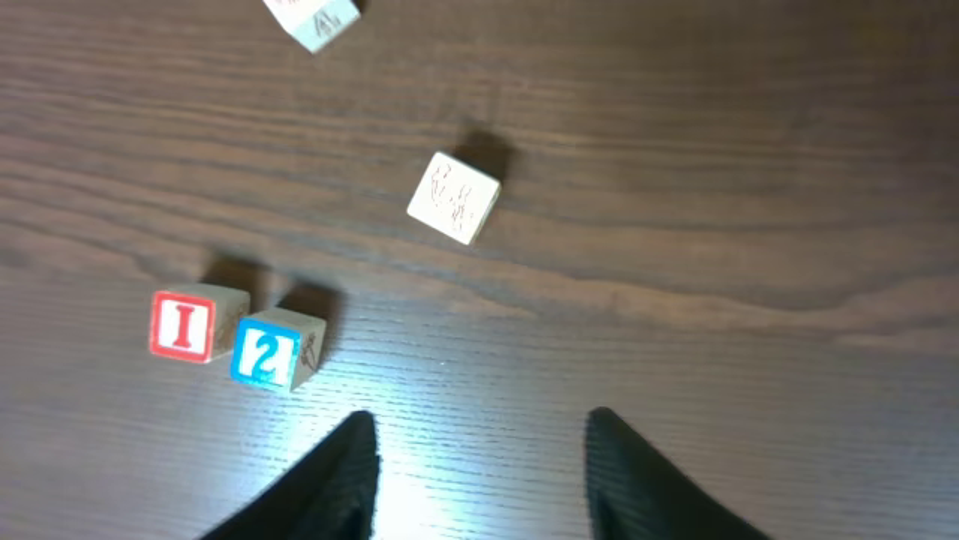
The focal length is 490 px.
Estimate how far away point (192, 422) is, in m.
0.26
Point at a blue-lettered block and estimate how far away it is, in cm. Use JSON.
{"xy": [277, 335], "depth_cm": 21.6}
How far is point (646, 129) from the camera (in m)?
0.22
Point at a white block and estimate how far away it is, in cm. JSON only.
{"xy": [454, 197], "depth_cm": 20.5}
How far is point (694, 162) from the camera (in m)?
0.22
